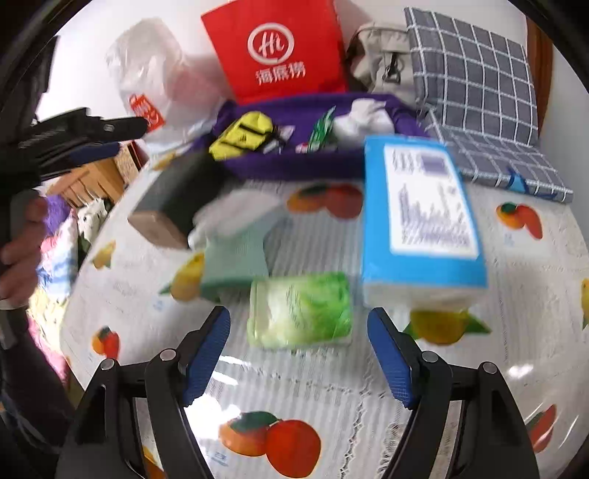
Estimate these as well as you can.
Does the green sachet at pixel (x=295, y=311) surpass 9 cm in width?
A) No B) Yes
A
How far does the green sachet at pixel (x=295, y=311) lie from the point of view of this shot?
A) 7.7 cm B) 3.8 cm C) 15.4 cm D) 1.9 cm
C
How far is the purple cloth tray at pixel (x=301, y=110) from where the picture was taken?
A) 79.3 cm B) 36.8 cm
B
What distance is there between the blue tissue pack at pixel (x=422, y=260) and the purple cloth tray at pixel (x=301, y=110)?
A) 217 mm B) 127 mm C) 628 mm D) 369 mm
D
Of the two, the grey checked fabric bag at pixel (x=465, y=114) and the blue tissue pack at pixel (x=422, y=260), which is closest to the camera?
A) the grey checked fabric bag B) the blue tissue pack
B
